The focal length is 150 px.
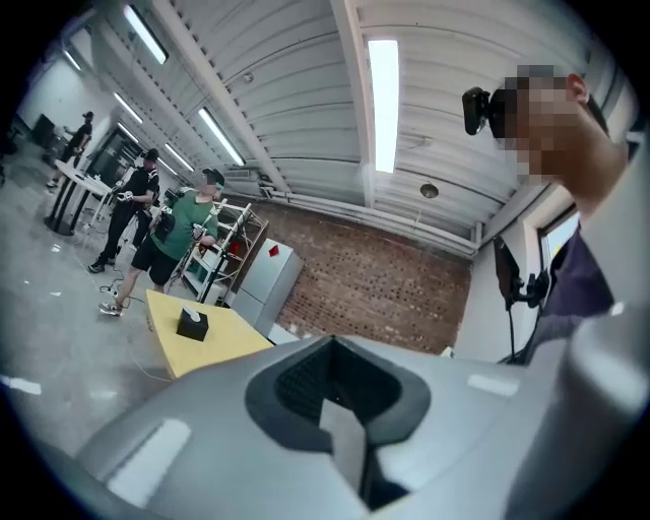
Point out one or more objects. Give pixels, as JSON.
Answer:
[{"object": "tissue box", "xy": [190, 325]}]

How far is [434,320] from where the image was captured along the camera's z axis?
181.6 centimetres

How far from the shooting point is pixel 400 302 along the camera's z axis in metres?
2.026

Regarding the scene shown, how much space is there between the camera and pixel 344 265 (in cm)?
242.3

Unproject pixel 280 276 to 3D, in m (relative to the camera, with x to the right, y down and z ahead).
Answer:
(-0.644, 0.237, 2.011)

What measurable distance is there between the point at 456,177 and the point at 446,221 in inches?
34.19

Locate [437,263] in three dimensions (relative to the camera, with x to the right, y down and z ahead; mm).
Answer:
(1680, 66, 2079)

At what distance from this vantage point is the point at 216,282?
2.499m

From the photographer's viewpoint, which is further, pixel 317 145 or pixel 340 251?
pixel 340 251

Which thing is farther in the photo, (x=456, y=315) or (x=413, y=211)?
(x=413, y=211)

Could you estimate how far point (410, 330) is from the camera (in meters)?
1.855

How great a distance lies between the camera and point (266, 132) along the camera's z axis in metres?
1.894

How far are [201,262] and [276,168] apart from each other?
2315 millimetres

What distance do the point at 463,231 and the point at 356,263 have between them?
1864 mm

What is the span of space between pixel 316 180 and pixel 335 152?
802 mm

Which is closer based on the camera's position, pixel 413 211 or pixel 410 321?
pixel 410 321

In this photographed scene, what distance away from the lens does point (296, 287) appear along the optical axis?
247.2 cm

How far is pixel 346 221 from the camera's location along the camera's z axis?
8.893 feet
